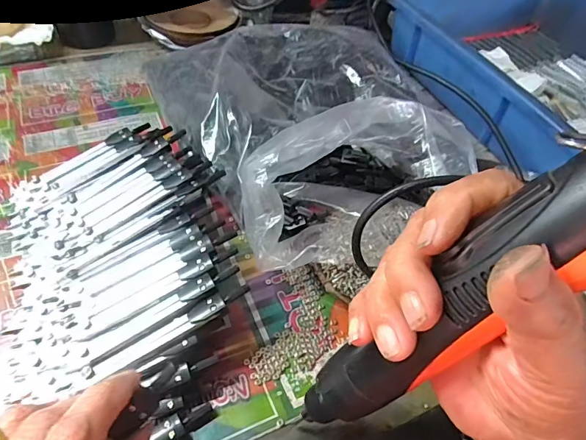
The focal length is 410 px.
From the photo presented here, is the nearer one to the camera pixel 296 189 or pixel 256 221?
pixel 256 221

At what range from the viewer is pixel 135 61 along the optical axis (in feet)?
1.611

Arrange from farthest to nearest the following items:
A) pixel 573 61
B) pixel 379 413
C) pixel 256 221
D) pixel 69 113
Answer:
pixel 573 61 → pixel 69 113 → pixel 256 221 → pixel 379 413

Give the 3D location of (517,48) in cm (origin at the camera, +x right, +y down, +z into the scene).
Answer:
(32.6, -24.8, 59.5)

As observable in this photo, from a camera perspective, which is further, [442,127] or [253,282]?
[442,127]

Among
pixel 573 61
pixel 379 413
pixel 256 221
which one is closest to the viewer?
pixel 379 413

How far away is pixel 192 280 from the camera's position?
0.863 ft

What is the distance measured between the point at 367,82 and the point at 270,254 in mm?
229

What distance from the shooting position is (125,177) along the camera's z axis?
1.075ft

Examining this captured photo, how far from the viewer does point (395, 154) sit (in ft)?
1.256

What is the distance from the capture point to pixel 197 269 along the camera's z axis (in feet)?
0.870

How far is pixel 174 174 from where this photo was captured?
0.321 m

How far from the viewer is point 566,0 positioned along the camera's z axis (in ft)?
1.958

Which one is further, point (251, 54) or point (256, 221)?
point (251, 54)

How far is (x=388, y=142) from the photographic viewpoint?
1.227ft

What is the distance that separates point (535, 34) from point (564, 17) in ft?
0.143

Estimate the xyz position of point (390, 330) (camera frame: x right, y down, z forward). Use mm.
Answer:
(38, 43, 158)

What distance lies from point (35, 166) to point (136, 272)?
7.21 inches

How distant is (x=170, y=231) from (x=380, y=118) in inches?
7.83

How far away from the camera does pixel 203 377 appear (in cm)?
26.4

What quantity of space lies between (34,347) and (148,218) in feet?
0.351

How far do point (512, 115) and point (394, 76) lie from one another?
12.0cm

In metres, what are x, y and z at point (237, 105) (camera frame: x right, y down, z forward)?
(-0.045, -0.091, 0.328)
